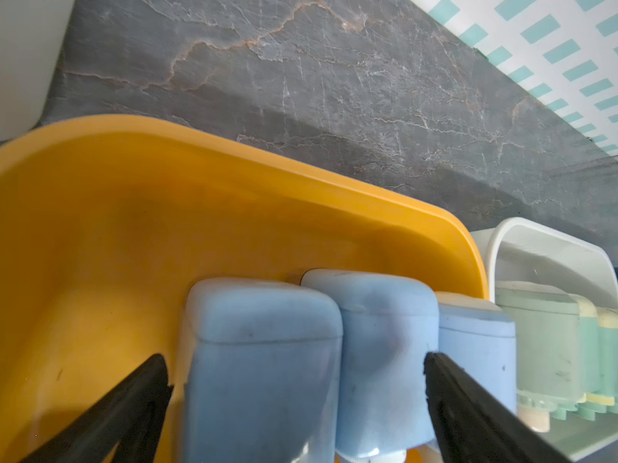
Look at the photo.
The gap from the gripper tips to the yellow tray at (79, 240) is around 4.5 inches.
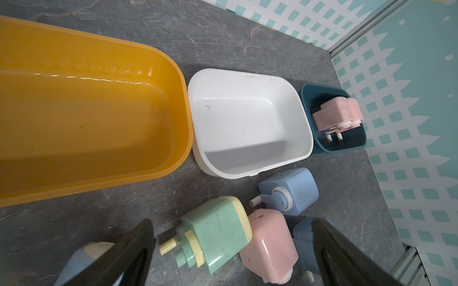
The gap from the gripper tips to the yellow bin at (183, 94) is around 6.8 inches.
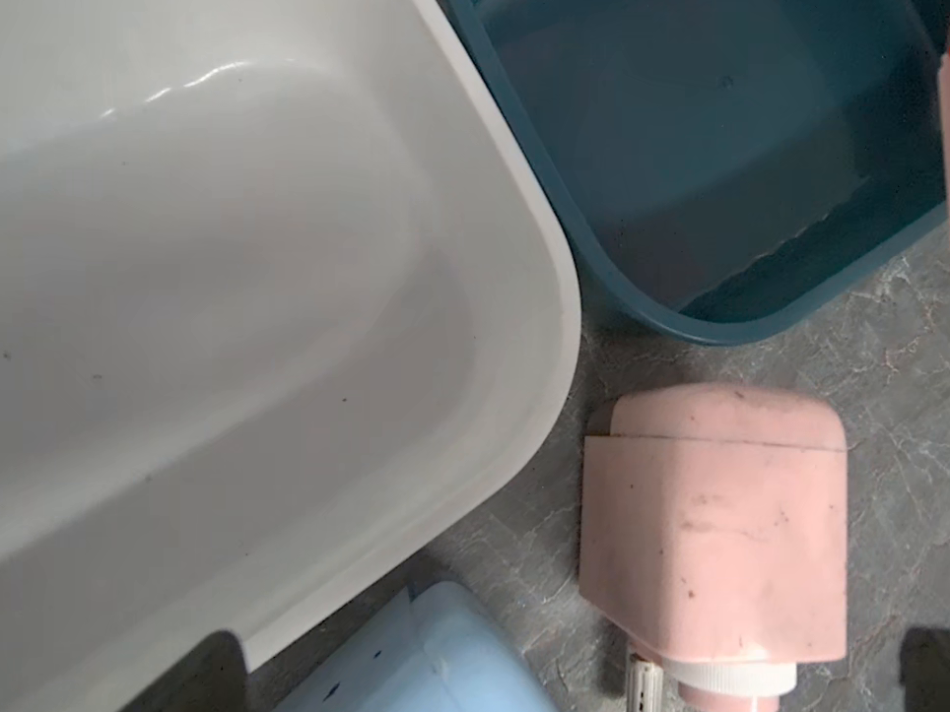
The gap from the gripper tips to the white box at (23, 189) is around 8.1 inches.
